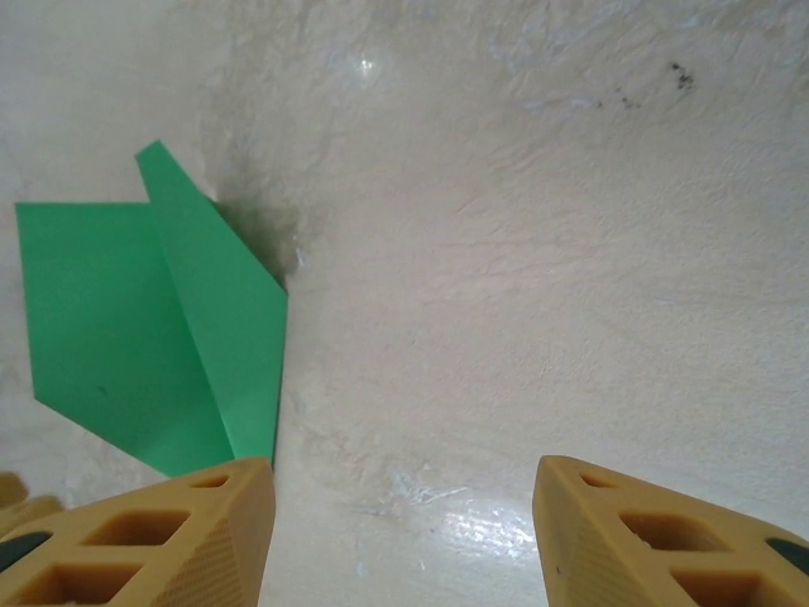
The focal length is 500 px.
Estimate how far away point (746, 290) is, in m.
0.15
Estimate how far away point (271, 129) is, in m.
0.27
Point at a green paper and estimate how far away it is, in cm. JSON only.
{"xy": [158, 319], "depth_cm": 26.8}
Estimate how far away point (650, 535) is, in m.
0.07
